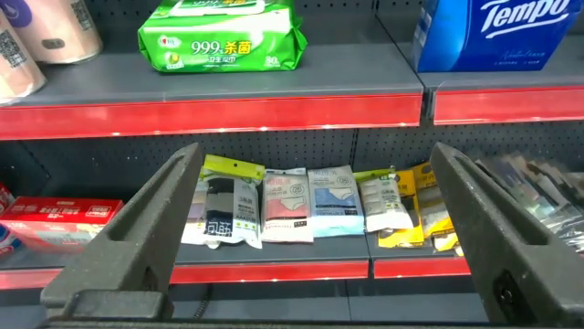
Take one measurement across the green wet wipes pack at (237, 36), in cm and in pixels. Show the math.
True size ≈ 20.4 cm
Endpoints: (138, 36), (305, 36)
Size in pixels = 305 - 138 = 167 px
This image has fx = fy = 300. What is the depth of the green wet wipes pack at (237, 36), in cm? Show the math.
Depth = focal length · true size / size in pixels = 300 · 20.4 / 167 = 36.6 cm
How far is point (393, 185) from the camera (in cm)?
77.1
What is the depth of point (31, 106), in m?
0.36
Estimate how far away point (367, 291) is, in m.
0.99
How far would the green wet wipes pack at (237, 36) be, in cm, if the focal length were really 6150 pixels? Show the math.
Depth = focal length · true size / size in pixels = 6150 · 20.4 / 167 = 751.3 cm
